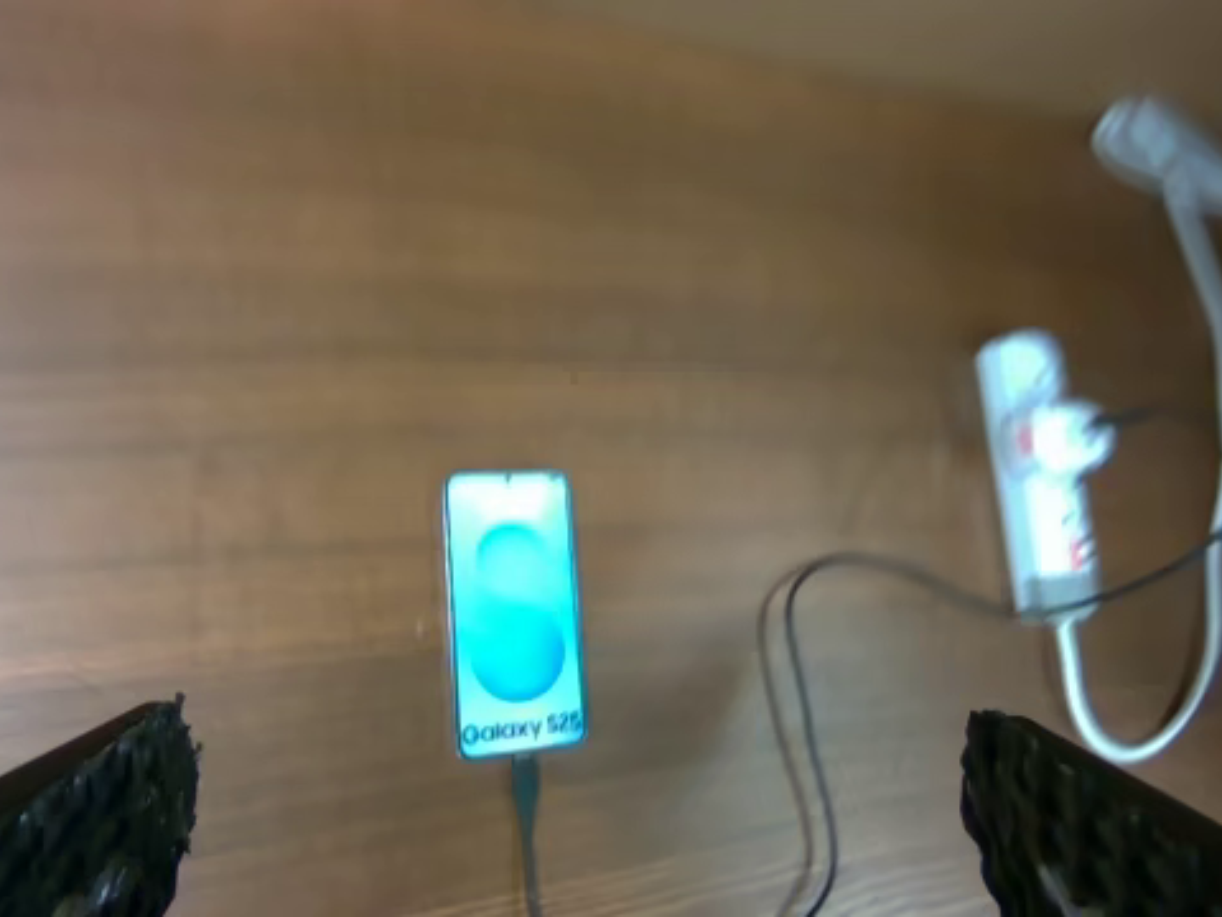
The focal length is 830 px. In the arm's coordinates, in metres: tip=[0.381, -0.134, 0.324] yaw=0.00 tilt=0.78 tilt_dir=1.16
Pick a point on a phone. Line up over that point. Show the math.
Phone: pixel (510, 536)
Spot straight below the gripper: (333, 680)
Error right in the image ≈ 0.085 m
Error up in the image ≈ 0.077 m
Image right, in the arm's axes = (cos(yaw), sin(yaw)) = (cos(0.00), sin(0.00)) = (1.000, 0.000)
Image up, in the arm's axes = (-sin(yaw), cos(yaw)) = (0.000, 1.000)
Move = error right × image right + error up × image up = 0.085 × (1.000, 0.000) + 0.077 × (0.000, 1.000) = (0.085, 0.077) m
New position = tip + move = (0.381, -0.134) + (0.085, 0.077) = (0.466, -0.057) m
Length of the move = √(0.085² + 0.077²) = 0.115 m
Already lined up (within 0.02 m)? 0.115 ≥ 0.02, so no
